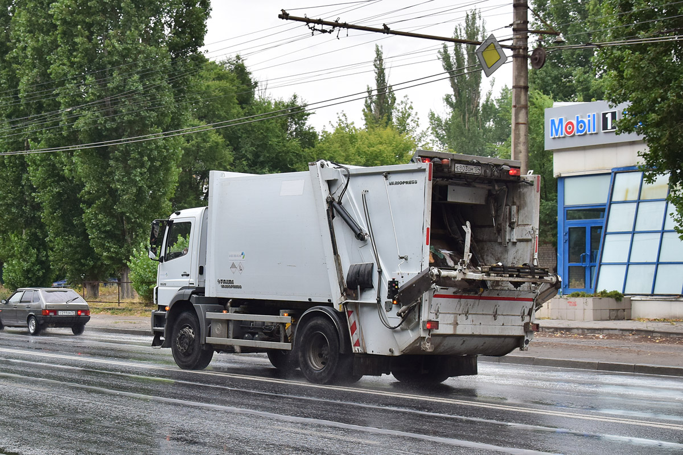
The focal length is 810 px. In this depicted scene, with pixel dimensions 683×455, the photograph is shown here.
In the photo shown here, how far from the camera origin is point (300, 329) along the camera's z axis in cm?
1208

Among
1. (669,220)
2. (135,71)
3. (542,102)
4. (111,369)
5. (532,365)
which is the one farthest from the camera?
(542,102)

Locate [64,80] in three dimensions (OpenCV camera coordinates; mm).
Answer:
(-13063, -6927, 38344)

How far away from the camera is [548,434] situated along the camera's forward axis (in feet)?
25.7

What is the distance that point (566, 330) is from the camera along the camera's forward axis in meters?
20.9

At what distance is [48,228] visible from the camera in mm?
41156

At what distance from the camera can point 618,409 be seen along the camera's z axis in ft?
31.8

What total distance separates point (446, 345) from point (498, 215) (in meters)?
2.28

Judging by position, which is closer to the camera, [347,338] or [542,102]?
[347,338]

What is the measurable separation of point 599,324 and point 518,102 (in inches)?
301

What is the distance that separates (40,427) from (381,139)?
57.5m

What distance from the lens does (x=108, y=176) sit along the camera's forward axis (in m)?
37.9

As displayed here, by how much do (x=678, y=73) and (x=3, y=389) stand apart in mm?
13217

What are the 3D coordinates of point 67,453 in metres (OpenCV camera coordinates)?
(-2.31, 1.91, 6.86)

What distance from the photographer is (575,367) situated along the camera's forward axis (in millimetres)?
15344

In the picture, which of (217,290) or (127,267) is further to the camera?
(127,267)

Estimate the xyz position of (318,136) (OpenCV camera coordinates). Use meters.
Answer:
(-1.93, -7.59, 68.12)

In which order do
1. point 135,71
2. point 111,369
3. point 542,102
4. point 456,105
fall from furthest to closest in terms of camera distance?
point 456,105
point 542,102
point 135,71
point 111,369

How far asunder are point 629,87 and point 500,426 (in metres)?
10.6

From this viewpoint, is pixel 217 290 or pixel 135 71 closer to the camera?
pixel 217 290

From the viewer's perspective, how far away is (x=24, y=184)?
141 ft

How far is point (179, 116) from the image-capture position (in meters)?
40.2

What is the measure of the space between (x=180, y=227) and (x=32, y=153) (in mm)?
28219
